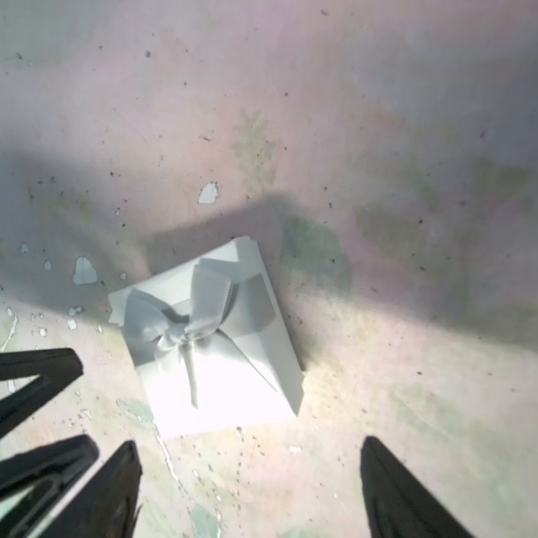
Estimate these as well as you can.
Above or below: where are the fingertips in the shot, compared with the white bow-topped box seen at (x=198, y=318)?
below
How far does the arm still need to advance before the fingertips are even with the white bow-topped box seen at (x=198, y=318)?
0.042 m
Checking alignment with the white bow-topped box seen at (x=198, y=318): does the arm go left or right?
left
